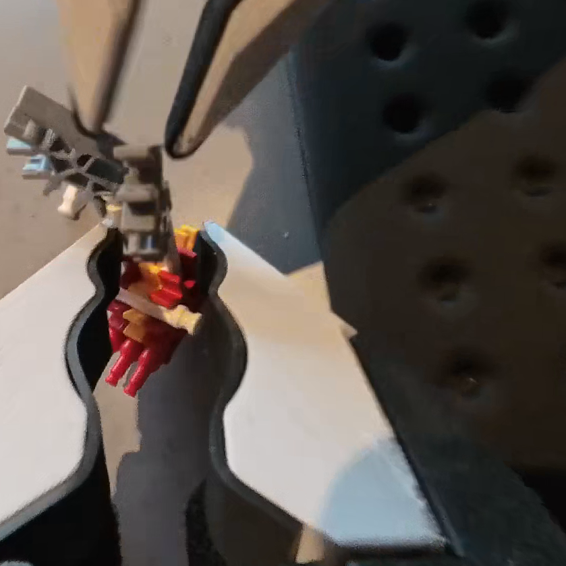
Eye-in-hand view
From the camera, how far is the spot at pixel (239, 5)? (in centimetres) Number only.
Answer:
8.5
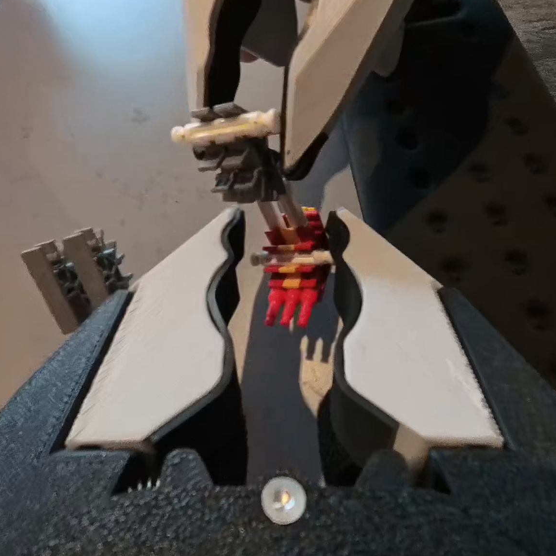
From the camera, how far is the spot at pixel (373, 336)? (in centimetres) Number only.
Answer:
8.1
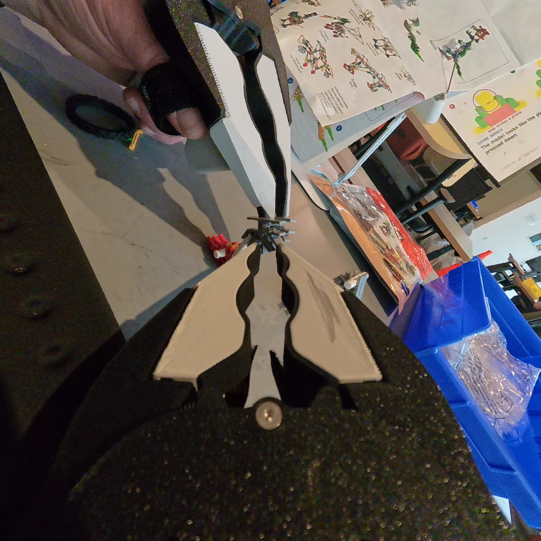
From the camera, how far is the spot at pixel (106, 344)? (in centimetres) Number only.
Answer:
10.7
